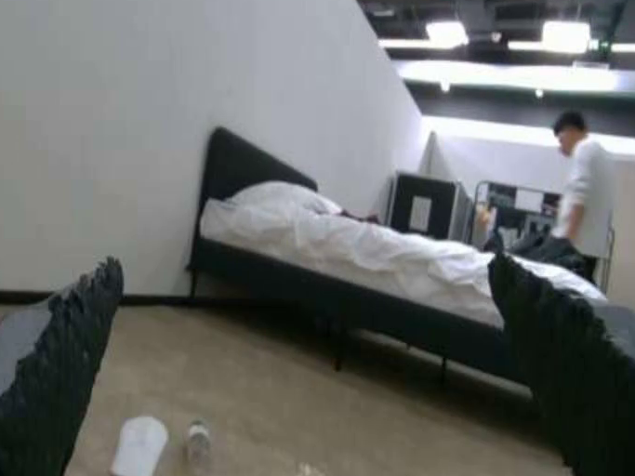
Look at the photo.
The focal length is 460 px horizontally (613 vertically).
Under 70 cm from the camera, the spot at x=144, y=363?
no

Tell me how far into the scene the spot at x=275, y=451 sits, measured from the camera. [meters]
1.161 m

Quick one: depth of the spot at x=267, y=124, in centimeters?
317.0 cm

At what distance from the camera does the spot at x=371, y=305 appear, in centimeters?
214.5 cm

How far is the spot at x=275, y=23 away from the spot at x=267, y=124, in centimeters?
49.8 cm

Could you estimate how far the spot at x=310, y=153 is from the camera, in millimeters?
3780 mm

